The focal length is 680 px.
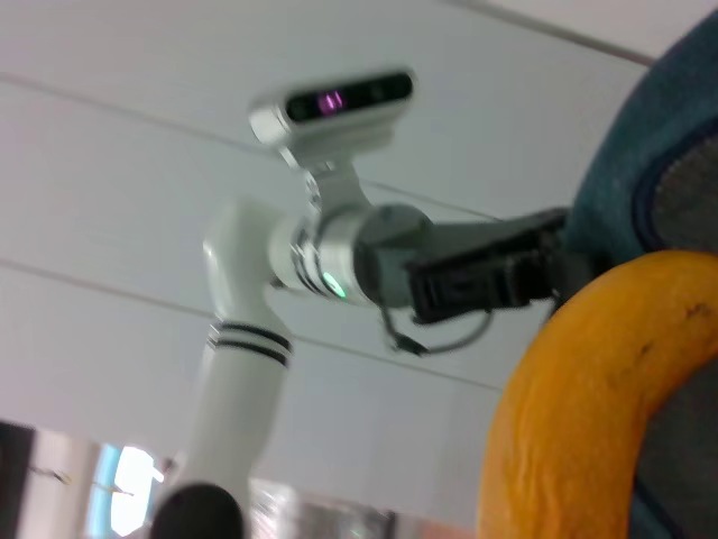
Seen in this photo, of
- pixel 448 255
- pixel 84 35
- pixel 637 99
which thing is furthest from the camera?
pixel 84 35

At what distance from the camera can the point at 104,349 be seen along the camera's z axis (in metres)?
1.222

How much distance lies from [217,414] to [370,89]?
0.748ft

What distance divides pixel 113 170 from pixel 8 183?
17.7 centimetres

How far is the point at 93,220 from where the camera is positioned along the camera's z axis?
3.837 feet

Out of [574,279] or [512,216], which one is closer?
[574,279]

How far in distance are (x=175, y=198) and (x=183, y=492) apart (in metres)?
0.824

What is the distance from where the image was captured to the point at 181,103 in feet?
3.670

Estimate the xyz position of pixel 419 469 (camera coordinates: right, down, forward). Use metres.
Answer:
(0.102, 0.389, 1.334)

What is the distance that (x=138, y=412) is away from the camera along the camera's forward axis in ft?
4.112

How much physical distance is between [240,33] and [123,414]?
27.81 inches

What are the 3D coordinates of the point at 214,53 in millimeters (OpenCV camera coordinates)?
(-243, -349, 1096)

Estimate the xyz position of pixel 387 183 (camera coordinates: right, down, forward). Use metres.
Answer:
(0.036, -0.151, 1.165)

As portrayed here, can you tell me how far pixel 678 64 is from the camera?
0.208 meters

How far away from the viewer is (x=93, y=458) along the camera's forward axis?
2.790 metres

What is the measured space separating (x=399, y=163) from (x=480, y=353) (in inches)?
15.37

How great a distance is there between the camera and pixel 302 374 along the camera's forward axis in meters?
1.276

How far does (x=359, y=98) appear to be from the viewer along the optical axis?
0.354 meters

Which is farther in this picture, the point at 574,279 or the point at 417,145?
the point at 417,145

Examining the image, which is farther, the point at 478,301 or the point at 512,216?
the point at 512,216

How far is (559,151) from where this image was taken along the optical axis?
1.156m

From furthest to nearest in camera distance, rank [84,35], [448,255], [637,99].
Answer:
[84,35] → [448,255] → [637,99]

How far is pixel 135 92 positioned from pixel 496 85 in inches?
23.17
